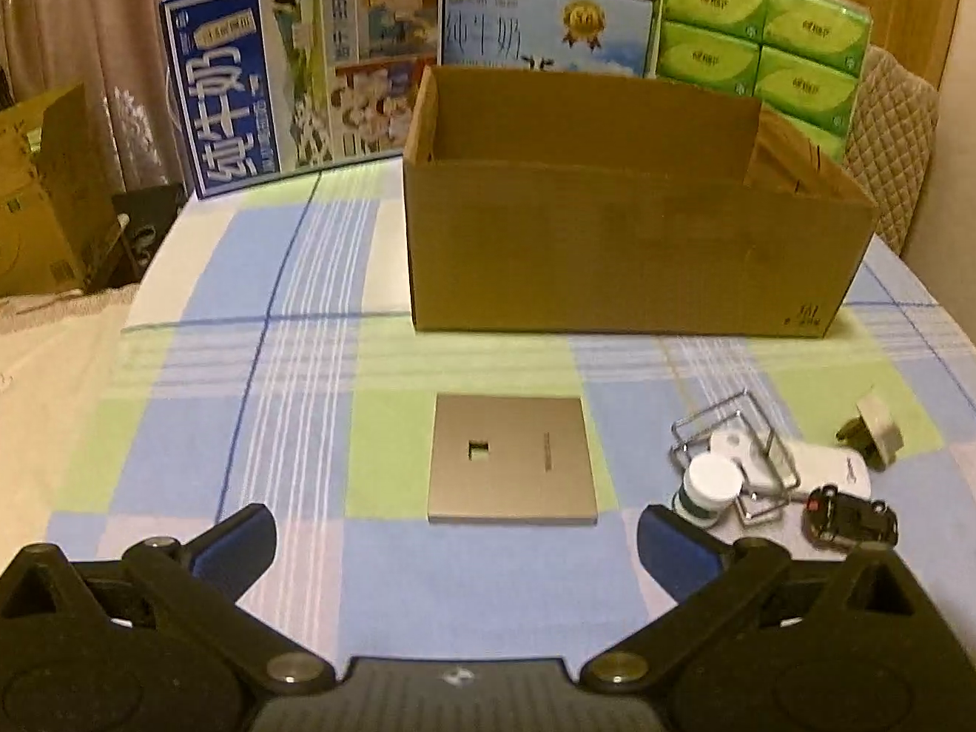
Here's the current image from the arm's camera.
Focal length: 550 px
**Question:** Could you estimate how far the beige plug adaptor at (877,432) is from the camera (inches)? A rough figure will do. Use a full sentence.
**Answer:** Along the camera's viewing axis, the beige plug adaptor at (877,432) is 11 in out.

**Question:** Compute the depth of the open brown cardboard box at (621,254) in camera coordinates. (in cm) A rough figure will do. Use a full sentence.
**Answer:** From the viewpoint of this photo, the open brown cardboard box at (621,254) is 33 cm away.

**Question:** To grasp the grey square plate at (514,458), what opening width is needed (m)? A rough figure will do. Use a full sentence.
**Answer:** The width of the grey square plate at (514,458) is 0.09 m.

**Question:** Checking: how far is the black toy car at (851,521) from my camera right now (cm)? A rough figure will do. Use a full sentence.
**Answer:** The black toy car at (851,521) sits 25 cm from the camera.

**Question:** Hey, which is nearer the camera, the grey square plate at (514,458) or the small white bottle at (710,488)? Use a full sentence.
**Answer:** Of the small white bottle at (710,488) and the grey square plate at (514,458), the one nearer the lens is the small white bottle.

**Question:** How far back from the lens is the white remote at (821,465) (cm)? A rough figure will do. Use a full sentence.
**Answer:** Measured from the camera, the white remote at (821,465) is 28 cm away.

